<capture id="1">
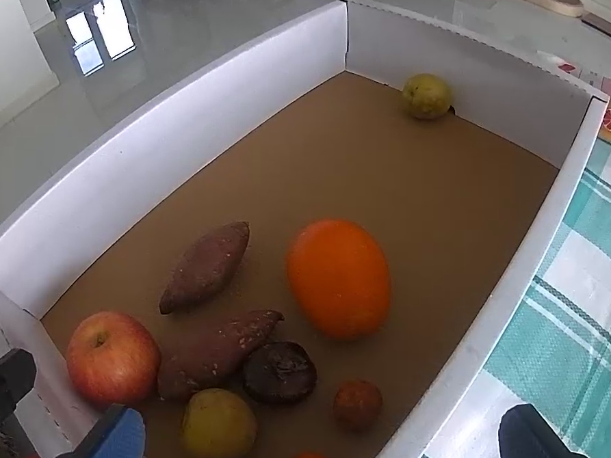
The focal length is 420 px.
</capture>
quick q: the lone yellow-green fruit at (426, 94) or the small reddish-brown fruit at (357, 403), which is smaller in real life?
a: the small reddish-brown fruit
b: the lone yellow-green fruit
a
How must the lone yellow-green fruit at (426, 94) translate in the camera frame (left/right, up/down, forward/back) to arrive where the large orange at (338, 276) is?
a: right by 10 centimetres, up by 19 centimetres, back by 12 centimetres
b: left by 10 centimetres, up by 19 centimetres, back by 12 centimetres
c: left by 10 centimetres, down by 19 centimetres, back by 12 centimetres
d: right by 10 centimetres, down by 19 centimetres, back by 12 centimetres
c
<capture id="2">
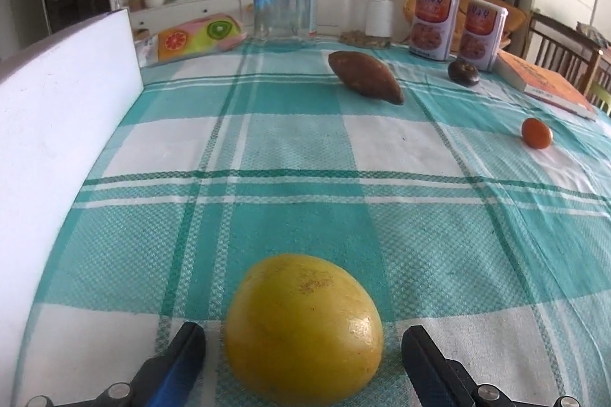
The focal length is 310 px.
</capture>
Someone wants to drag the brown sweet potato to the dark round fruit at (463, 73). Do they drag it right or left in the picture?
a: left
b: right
b
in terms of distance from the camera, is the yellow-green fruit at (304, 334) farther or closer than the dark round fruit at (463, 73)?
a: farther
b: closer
b
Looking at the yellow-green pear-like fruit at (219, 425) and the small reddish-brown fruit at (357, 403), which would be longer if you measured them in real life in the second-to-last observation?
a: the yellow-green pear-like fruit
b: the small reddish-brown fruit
a
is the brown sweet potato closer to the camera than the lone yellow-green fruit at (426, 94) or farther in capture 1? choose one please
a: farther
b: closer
b
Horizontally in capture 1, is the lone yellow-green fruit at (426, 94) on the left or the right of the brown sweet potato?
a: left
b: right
b
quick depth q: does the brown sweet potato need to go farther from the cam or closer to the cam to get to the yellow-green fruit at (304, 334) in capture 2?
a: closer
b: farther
a
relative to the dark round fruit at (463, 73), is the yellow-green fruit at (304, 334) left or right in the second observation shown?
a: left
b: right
a
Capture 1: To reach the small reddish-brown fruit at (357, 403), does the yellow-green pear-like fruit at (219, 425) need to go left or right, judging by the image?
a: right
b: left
a
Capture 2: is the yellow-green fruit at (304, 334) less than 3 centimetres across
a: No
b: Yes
a
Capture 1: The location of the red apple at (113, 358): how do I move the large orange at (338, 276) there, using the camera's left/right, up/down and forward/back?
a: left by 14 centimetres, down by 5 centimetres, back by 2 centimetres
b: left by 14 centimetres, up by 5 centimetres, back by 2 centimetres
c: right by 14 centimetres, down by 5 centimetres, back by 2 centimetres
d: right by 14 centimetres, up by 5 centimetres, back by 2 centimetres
a
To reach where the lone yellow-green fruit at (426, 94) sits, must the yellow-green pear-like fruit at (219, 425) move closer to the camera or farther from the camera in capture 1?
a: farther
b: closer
a
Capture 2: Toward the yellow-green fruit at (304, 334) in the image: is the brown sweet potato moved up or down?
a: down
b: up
a
